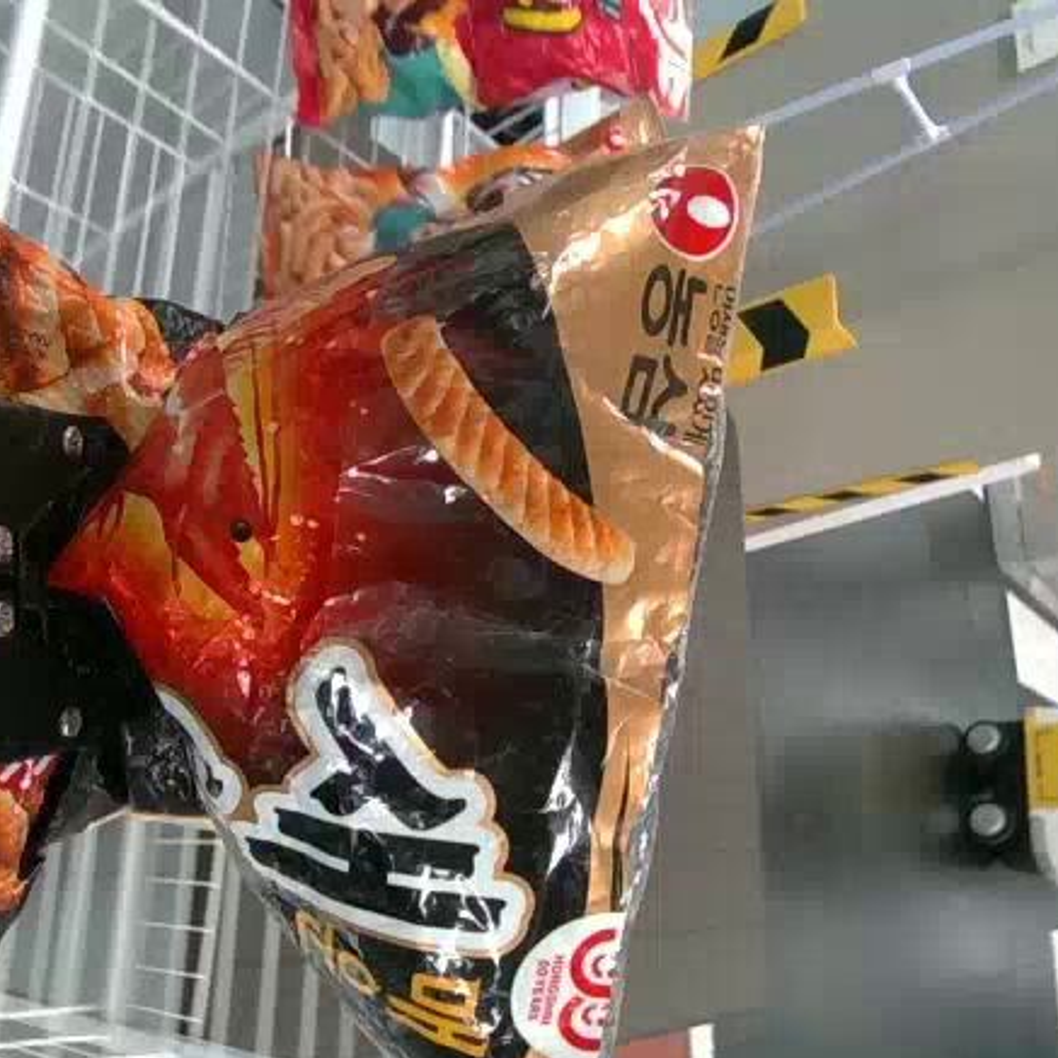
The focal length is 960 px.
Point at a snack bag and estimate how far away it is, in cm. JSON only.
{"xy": [403, 59], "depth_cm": 50.6}
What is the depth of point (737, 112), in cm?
175.3
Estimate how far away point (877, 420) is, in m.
1.894
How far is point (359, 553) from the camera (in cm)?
12.8
